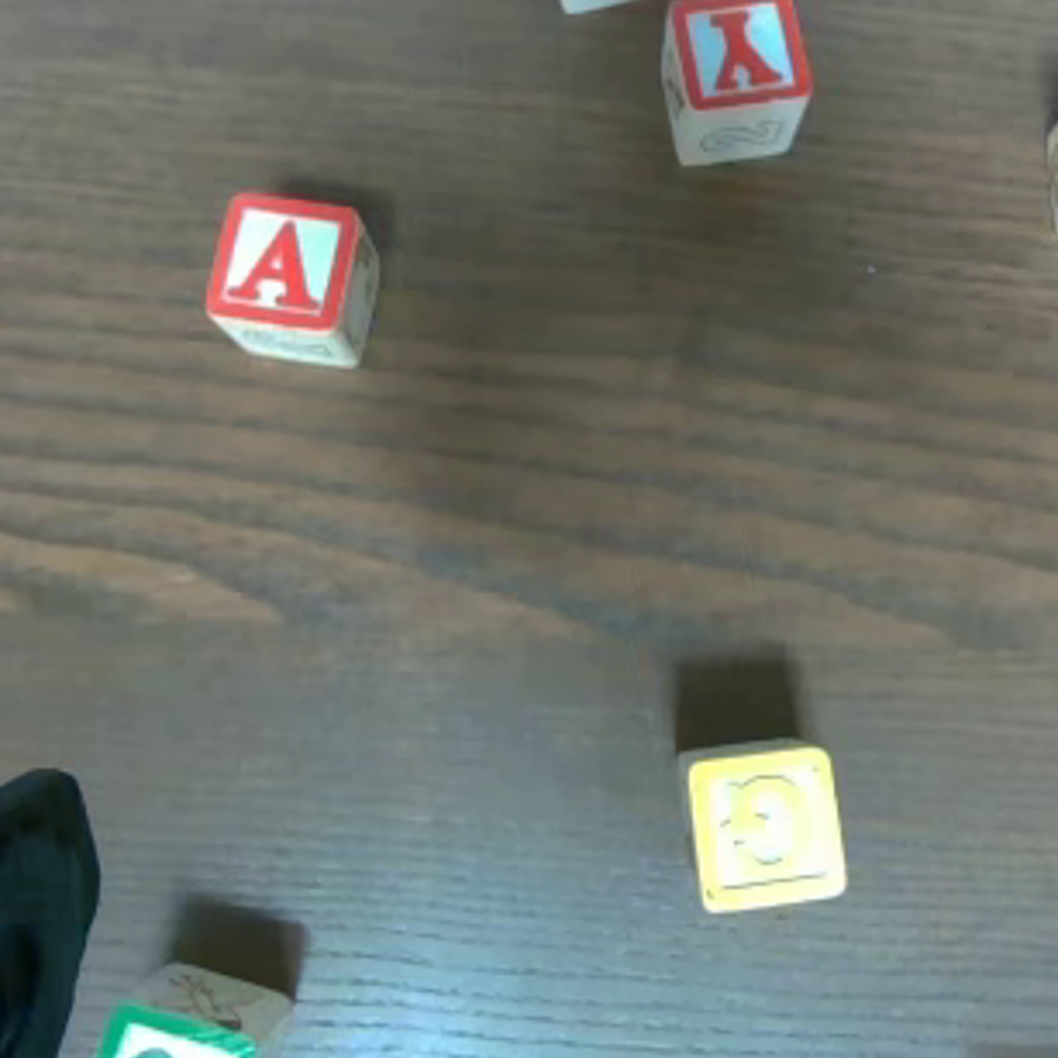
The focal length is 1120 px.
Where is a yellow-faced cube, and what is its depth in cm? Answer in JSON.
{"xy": [759, 784], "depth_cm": 23.3}
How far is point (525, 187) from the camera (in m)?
0.289
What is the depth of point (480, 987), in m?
0.250
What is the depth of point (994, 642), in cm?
27.2
